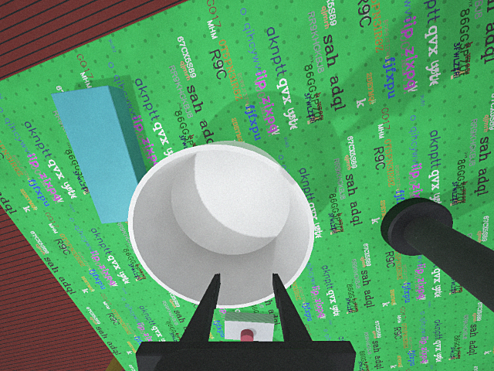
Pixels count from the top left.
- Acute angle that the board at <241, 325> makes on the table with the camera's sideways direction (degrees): 2
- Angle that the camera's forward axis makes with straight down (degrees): 18
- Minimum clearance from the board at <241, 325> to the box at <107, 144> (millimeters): 233
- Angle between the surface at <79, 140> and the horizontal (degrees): 0
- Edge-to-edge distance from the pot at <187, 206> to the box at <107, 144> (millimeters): 22
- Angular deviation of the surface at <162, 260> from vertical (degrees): 3
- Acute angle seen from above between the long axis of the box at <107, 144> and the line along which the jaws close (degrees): 84
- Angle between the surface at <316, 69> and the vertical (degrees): 90
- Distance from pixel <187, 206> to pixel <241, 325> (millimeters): 245
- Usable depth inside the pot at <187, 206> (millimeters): 89
